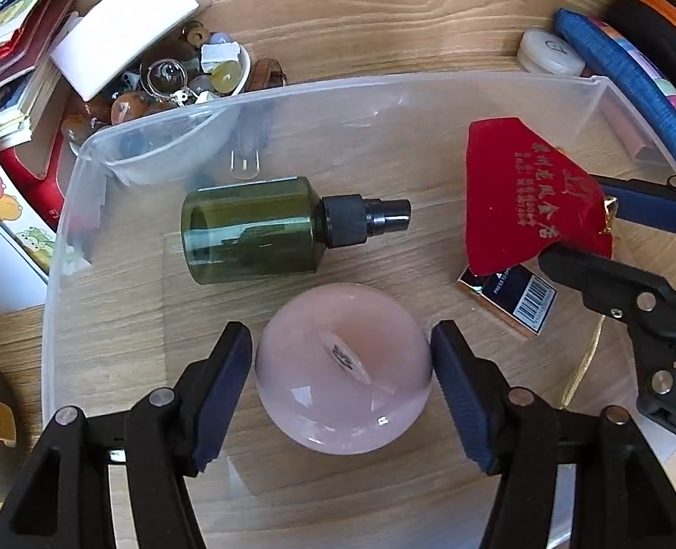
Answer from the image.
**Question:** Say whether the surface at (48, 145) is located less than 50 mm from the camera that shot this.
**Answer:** no

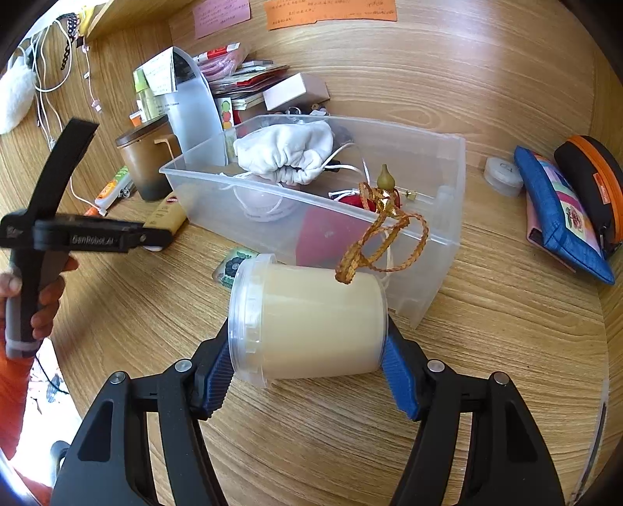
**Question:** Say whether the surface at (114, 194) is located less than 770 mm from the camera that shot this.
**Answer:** yes

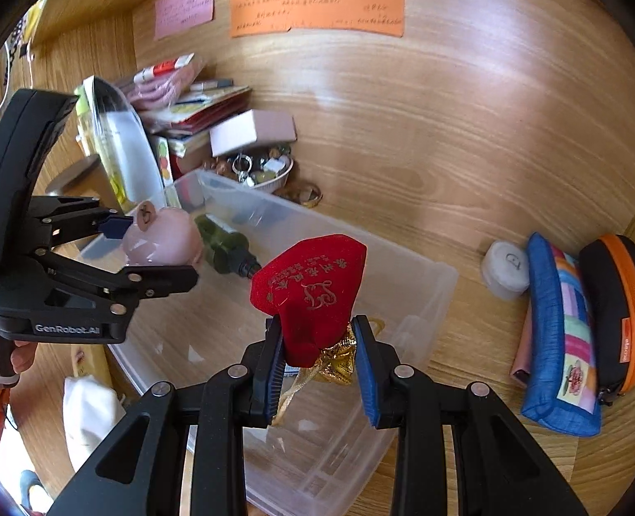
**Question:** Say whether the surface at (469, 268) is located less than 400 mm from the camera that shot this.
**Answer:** yes

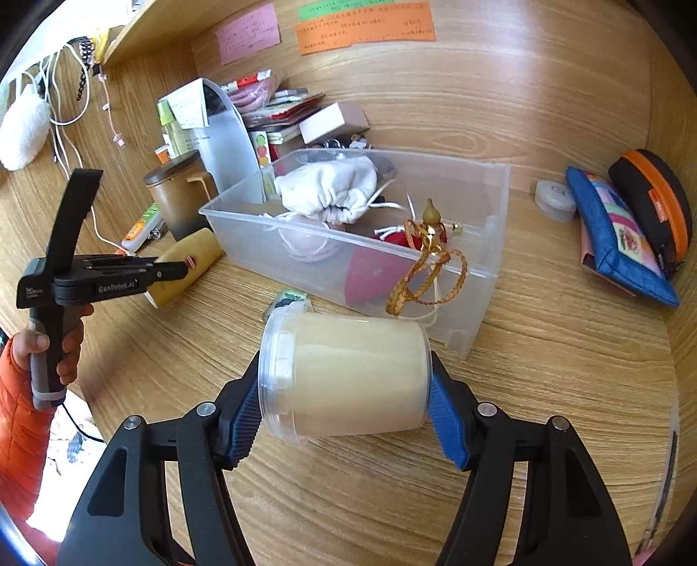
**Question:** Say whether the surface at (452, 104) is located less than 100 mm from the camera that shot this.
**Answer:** no

